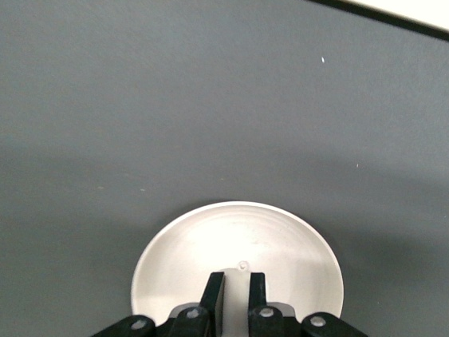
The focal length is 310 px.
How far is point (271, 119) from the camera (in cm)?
28.0
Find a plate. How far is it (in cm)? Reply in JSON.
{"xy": [238, 239], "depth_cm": 30.0}
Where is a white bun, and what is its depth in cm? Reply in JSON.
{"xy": [237, 312], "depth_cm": 15.0}
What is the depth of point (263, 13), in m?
0.258
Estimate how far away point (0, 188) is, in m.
0.285
